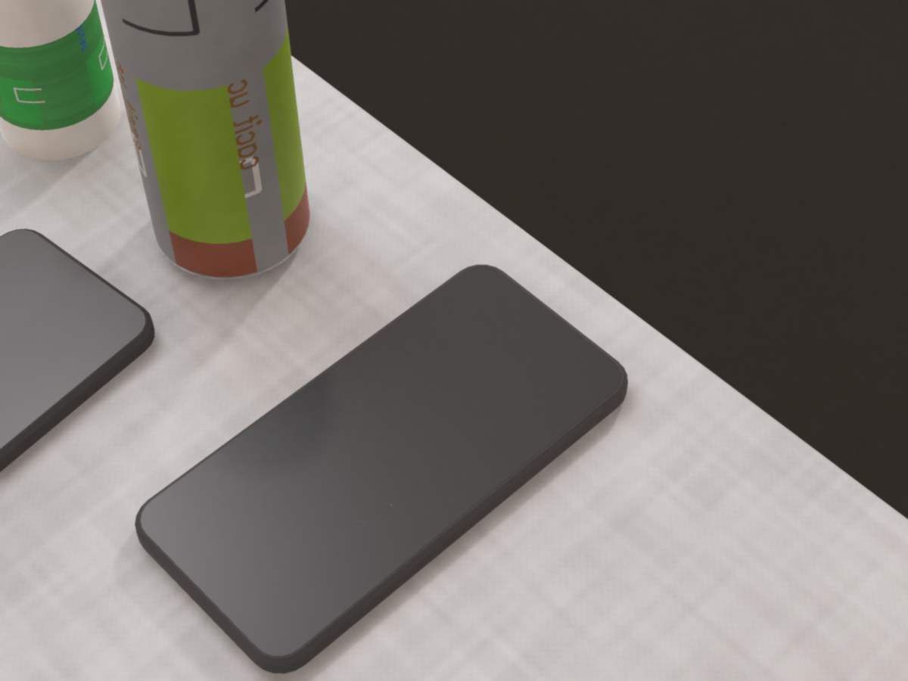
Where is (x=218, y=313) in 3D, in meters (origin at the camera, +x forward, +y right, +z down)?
(0.553, -0.078, -0.009)

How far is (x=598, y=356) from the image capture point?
53.0 centimetres

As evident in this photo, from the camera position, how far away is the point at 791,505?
505 millimetres

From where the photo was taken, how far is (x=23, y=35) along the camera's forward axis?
55.1 centimetres

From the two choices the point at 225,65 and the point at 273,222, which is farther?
the point at 273,222

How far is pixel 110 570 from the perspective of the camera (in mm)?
494

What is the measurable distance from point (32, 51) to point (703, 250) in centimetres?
40.0

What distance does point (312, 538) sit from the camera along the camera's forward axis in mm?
490

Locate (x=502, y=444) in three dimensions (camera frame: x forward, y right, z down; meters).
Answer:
(0.510, 0.015, 0.032)

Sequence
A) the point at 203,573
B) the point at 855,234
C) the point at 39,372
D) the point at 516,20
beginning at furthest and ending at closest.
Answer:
the point at 516,20 > the point at 855,234 > the point at 39,372 > the point at 203,573

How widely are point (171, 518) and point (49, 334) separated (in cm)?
8.4

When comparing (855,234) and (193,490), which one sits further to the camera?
(855,234)

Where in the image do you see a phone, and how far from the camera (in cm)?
(378,465), 50.5 cm

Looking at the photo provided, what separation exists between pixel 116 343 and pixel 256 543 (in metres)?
0.089

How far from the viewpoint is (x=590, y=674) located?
1.546 ft

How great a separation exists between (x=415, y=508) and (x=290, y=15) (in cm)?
60.4

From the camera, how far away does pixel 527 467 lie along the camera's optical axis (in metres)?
0.505

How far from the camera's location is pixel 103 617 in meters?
0.484
